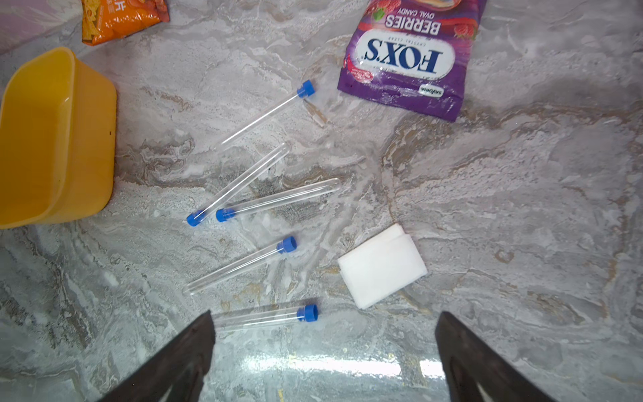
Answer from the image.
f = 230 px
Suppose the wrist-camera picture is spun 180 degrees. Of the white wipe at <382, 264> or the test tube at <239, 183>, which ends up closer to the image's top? the white wipe
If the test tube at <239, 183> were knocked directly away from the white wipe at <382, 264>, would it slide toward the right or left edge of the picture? left
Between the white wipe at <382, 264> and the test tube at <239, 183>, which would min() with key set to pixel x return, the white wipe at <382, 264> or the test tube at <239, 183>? the test tube
